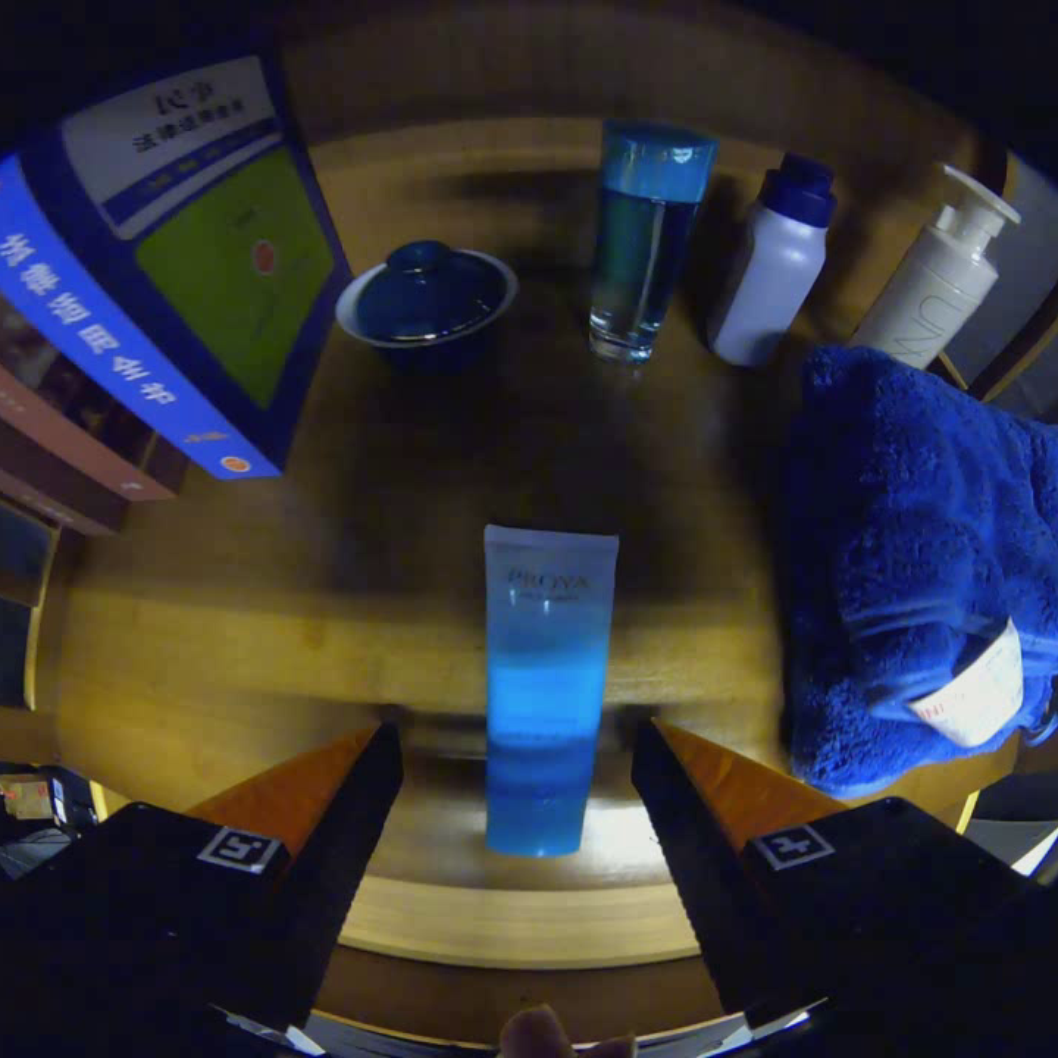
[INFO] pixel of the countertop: [229, 647]
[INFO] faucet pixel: No faucet in this image
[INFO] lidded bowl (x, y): [426, 301]
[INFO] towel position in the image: [927, 559]
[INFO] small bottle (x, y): [773, 272]
